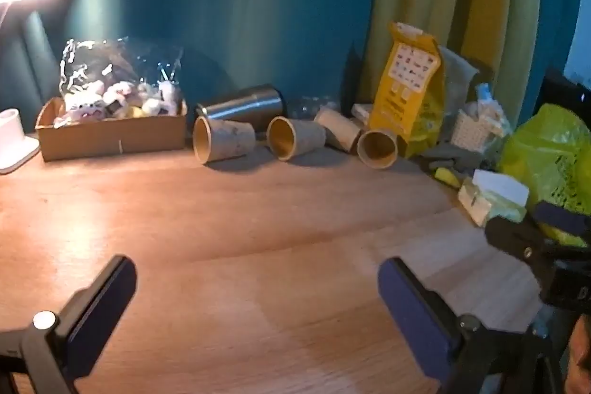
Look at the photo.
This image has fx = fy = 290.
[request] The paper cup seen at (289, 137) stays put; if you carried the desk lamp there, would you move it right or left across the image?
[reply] right
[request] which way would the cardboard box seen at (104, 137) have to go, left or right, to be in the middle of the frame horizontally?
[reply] right
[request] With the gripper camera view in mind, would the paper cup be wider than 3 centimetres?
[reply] yes
